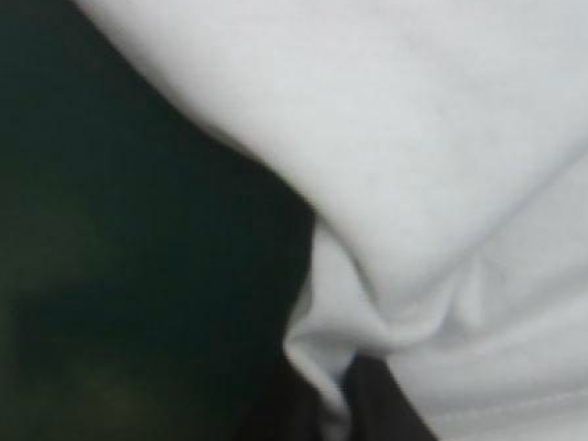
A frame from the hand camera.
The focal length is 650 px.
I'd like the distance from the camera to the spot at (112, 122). Approximately 11 centimetres.
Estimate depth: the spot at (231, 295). Approximately 12 centimetres.
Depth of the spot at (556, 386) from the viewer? Approximately 12 centimetres.
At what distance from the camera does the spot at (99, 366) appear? Approximately 12 centimetres.
